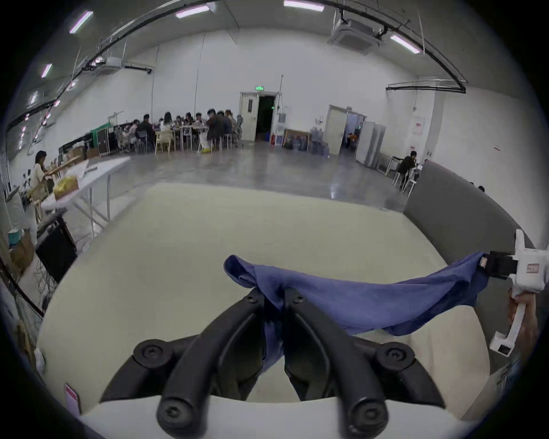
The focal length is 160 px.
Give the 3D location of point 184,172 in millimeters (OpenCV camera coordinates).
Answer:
(-1653, -877, 2605)

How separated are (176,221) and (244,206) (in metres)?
0.352

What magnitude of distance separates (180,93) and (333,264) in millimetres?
8094

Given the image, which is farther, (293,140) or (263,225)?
(293,140)

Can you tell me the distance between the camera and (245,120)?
5.750 meters

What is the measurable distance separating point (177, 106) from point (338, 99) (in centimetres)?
675.2

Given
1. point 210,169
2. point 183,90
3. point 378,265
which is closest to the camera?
point 378,265

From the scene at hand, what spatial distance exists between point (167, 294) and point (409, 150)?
366.12 inches

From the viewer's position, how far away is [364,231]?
78.0cm

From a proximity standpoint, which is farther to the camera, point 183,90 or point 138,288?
point 183,90

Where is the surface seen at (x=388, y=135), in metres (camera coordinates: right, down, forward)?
(5.236, -3.885, 5.581)

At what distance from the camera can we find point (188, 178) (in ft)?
7.761

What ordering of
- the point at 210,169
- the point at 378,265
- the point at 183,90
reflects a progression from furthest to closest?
the point at 183,90 > the point at 210,169 > the point at 378,265

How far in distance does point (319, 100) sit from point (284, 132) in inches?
79.85

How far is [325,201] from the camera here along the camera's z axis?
1.006m

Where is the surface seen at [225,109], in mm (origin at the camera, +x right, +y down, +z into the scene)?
(-1959, -4464, 5361)

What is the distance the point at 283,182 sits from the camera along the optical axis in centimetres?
270.7

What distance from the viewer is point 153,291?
0.366 m

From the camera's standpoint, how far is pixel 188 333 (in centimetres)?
30.2

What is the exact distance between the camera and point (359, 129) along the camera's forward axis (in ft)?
19.400

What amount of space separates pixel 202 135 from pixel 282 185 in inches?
112.82

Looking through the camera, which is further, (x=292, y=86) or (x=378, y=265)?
(x=292, y=86)

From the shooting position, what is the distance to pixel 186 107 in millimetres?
5125
